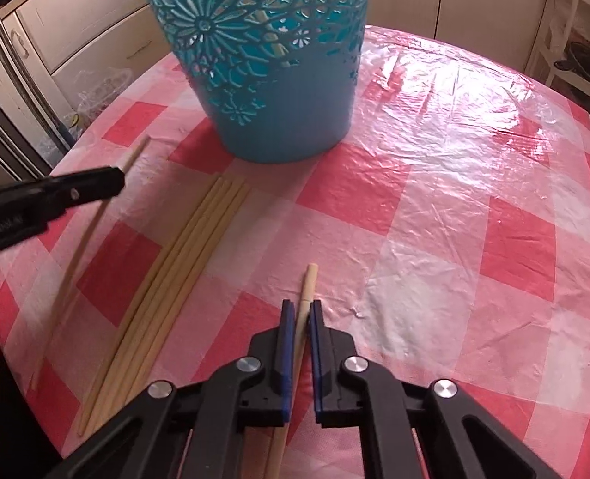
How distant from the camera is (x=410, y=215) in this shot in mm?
146

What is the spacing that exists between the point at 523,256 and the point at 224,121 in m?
0.190

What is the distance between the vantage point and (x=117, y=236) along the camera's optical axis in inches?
6.38

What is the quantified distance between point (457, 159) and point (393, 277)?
0.322 feet

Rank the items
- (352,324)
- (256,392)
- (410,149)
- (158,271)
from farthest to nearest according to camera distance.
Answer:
(410,149) > (158,271) > (352,324) > (256,392)

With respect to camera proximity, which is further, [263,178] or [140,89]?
[140,89]

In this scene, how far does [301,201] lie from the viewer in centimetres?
15.9

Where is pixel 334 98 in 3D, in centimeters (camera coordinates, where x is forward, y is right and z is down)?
(14.0, 2.1, -7.7)

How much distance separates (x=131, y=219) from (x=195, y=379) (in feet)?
0.369

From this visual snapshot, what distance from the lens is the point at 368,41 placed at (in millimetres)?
247

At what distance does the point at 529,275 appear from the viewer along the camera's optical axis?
0.117 metres

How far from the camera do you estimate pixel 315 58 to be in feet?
0.360

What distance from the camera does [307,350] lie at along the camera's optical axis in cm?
12.0

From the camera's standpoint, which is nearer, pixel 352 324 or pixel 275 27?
pixel 275 27

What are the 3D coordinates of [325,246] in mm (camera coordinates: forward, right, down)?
(144, 15, 4)

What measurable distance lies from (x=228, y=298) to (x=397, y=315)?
0.082 metres

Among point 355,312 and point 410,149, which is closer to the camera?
point 355,312

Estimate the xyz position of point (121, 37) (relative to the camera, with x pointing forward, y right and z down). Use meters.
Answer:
(0.751, -0.696, -0.802)

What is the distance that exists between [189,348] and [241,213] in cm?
7.9

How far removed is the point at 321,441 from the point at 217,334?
0.228 ft

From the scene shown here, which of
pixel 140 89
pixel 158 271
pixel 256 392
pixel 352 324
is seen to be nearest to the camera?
pixel 256 392

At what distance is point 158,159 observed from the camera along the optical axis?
0.628 ft

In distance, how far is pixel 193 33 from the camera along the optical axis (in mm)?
93
